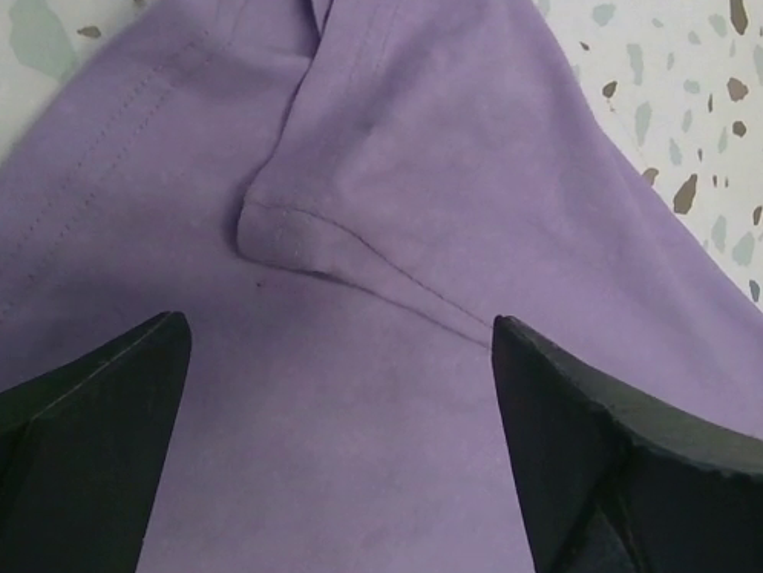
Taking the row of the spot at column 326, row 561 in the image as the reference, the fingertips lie above it.
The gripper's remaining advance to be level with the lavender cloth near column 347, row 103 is 6.2 centimetres.
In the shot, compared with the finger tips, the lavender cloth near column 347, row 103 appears higher.
